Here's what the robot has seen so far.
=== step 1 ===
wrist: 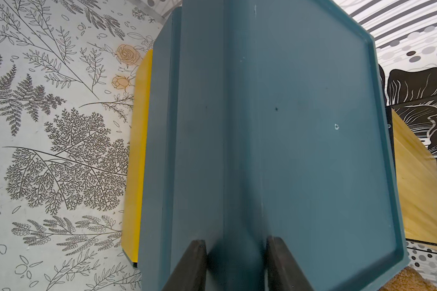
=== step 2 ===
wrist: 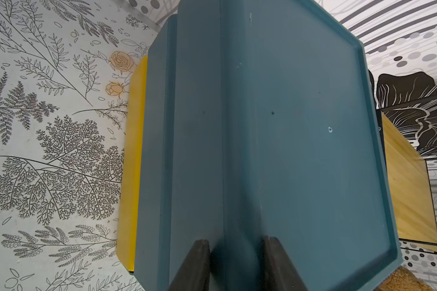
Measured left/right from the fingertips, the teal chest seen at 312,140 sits 6 cm right.
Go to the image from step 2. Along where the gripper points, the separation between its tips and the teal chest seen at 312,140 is 7 cm.
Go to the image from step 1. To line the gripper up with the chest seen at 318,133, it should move 6 cm right and 2 cm up.
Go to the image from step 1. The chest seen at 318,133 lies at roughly 15 cm from the camera.
